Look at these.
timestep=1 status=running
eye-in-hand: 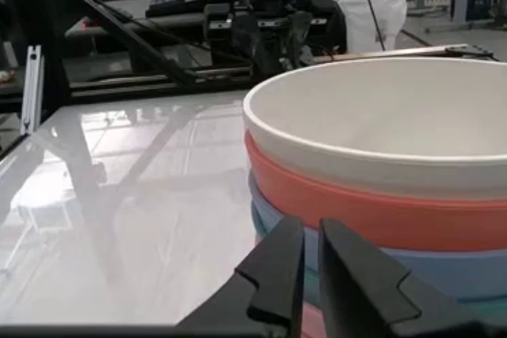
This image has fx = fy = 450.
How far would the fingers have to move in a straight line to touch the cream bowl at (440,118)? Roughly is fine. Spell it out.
one hundred seventy-six millimetres
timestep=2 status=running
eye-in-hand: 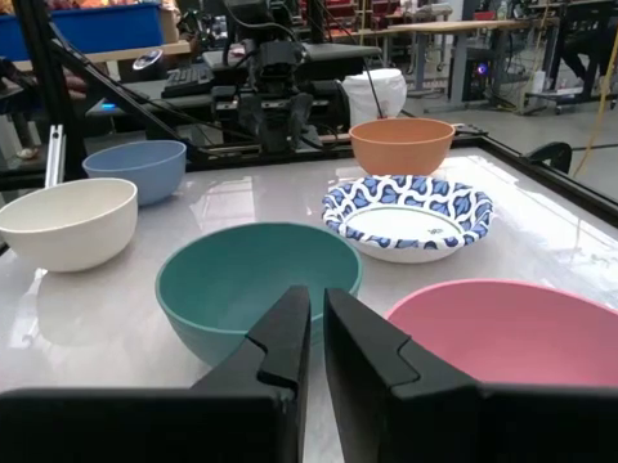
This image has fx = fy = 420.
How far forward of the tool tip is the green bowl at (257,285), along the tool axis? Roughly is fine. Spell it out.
two hundred forty-nine millimetres
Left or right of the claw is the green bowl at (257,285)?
left
